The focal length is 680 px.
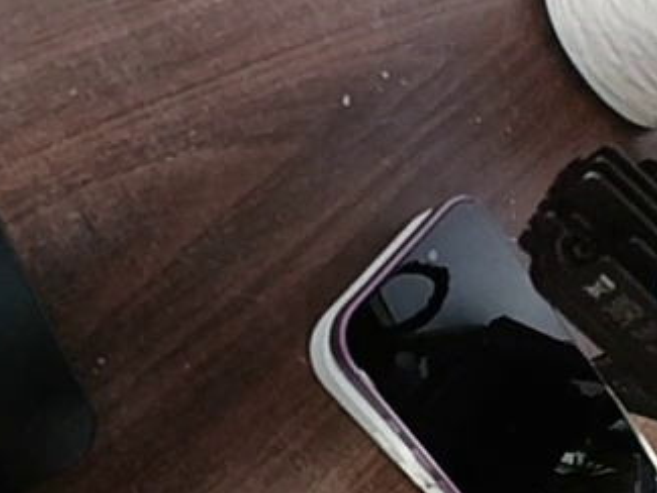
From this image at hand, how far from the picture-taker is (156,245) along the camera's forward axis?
180 mm

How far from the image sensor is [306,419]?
186mm

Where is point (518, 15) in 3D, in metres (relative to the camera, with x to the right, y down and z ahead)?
(0.086, -0.103, 0.287)

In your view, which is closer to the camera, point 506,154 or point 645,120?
point 506,154

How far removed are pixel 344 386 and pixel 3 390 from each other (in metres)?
0.089

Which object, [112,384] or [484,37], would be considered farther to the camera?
[484,37]

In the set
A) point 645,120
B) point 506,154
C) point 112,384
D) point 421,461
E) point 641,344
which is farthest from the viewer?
point 645,120

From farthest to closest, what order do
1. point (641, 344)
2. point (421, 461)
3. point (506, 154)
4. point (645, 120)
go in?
point (645, 120), point (506, 154), point (421, 461), point (641, 344)

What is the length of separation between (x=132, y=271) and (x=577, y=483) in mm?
154

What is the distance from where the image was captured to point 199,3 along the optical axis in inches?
8.21

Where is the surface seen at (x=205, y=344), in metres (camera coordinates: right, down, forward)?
(-0.033, 0.026, 0.179)

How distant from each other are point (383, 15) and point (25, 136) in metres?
0.140

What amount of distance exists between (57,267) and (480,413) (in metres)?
0.127

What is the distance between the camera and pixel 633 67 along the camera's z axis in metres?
0.271

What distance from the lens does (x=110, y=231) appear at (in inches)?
6.88

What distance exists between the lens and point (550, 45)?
292 millimetres

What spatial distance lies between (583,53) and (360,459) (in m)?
0.203

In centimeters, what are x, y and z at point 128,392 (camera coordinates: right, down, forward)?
(-5.0, 3.7, 16.5)

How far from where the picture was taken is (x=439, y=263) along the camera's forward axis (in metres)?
0.202

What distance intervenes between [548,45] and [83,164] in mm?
215

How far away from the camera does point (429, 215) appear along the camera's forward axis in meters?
0.206

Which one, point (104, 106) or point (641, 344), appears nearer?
point (641, 344)

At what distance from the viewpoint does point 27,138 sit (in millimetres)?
170
